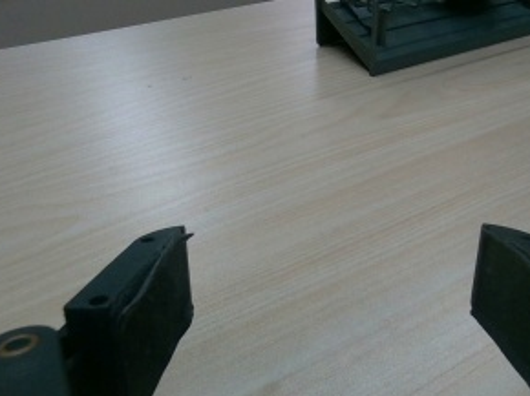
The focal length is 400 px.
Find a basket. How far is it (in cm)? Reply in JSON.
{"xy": [434, 30], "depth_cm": 38.7}
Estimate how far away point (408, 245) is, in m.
0.212
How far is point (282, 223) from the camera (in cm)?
22.8
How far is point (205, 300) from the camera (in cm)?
19.0
